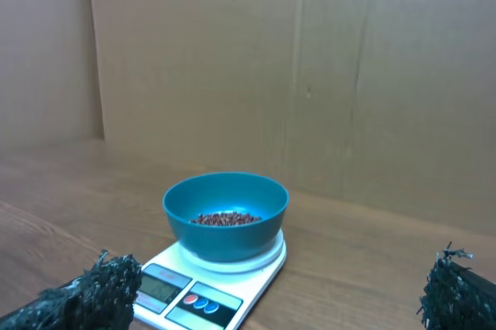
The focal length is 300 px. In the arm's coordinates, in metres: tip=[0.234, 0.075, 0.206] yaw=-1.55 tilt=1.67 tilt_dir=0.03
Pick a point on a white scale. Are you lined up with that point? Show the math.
White scale: at (200, 293)
Where the gripper would land, going straight down: below the image
Gap right in the image ~ -0.086 m
Gap up in the image ~ 0.199 m
Image right, in the arm's axes = (cos(yaw), sin(yaw)) = (cos(-1.55), sin(-1.55)) = (0.021, -1.000)
Image up, in the arm's axes = (-sin(yaw), cos(yaw)) = (1.000, 0.021)
Move = gap right * image right + gap up * image up = -0.086 * (0.021, -1.000) + 0.199 * (1.000, 0.021) = (0.197, 0.090) m
New position = tip + move = (0.234, 0.075) + (0.197, 0.090) = (0.431, 0.165) m
Length of the move = sqrt(0.197**2 + 0.090**2) = 0.217 m
Lined up (within 0.02 m)? 0.217 >= 0.02, so no
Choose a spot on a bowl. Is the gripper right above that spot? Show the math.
Bowl: at (222, 192)
Where the gripper would land, going straight down: below the image
Gap right in the image ~ -0.095 m
Gap up in the image ~ 0.360 m
Image right, in the arm's axes = (cos(yaw), sin(yaw)) = (cos(-1.55), sin(-1.55)) = (0.021, -1.000)
Image up, in the arm's axes = (-sin(yaw), cos(yaw)) = (1.000, 0.021)
Move = gap right * image right + gap up * image up = -0.095 * (0.021, -1.000) + 0.360 * (1.000, 0.021) = (0.358, 0.103) m
New position = tip + move = (0.234, 0.075) + (0.358, 0.103) = (0.592, 0.178) m
Length of the move = sqrt(0.358**2 + 0.103**2) = 0.373 m
Lined up (within 0.02 m)? 0.373 >= 0.02, so no
